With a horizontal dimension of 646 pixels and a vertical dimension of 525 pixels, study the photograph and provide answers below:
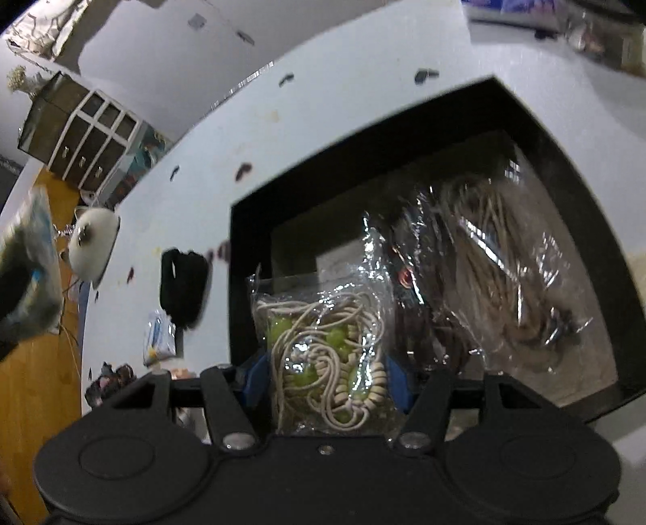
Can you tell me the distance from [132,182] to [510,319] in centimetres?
118.2

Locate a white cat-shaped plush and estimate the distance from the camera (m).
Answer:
(93, 242), 0.510 m

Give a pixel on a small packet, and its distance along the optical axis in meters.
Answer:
[159, 335], 0.319 meters

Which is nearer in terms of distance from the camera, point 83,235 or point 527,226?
point 527,226

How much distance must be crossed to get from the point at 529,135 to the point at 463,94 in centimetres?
4.5

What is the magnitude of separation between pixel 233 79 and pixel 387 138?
3.567 feet

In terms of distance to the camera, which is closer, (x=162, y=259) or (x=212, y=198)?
(x=162, y=259)

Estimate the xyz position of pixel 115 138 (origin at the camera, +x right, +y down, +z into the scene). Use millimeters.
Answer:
(-787, -524, 808)

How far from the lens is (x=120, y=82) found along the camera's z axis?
0.765m

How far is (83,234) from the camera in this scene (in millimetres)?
495

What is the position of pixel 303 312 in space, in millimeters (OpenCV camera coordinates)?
(-12, 15, 143)

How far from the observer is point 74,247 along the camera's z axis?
486 millimetres

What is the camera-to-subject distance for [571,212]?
0.109m

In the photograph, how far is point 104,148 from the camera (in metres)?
0.804

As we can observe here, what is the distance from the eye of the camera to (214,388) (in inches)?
3.09

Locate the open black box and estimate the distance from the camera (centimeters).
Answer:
(565, 169), 9.8 centimeters

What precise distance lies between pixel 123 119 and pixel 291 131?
105.3cm

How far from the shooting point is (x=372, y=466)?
4.9 cm

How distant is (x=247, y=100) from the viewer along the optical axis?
410 mm

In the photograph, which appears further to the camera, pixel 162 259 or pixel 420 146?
pixel 162 259
